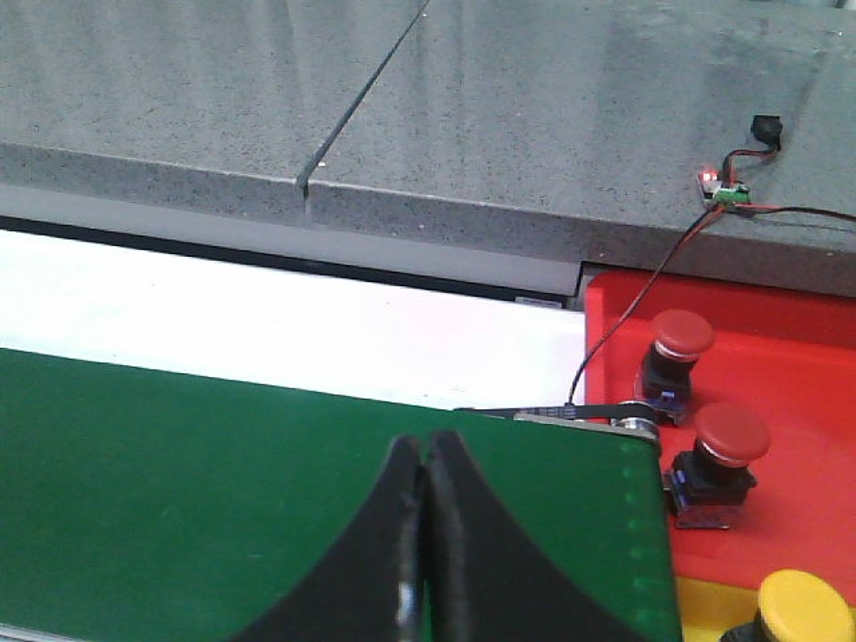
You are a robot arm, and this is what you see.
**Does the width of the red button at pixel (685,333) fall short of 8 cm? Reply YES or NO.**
YES

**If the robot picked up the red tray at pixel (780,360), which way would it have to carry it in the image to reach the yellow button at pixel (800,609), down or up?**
Down

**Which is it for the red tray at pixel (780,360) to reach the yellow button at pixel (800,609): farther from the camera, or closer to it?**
Closer

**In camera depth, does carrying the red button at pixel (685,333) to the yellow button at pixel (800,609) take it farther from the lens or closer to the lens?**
Closer

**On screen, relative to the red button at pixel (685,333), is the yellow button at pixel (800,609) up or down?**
Down

